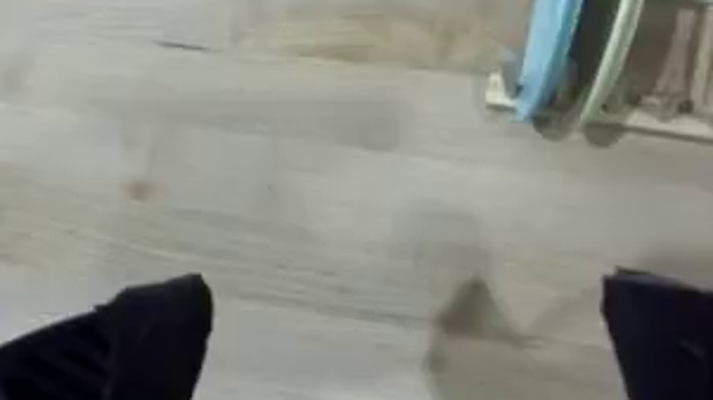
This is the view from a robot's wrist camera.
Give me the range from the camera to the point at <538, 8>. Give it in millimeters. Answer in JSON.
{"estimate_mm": 424}
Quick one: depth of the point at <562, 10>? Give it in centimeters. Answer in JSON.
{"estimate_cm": 34.8}
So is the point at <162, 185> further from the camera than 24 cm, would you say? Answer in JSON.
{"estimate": true}
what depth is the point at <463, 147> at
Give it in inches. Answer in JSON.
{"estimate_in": 17.9}
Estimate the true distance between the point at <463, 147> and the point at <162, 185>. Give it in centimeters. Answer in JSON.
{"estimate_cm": 16.9}
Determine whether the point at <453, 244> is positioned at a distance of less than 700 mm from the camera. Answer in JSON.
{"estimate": true}
